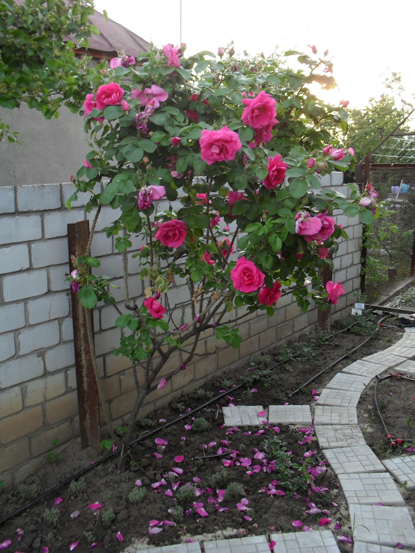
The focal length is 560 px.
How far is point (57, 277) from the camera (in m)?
3.022
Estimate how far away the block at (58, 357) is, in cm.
308.3
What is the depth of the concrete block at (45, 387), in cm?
302.8
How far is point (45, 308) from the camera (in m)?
2.891
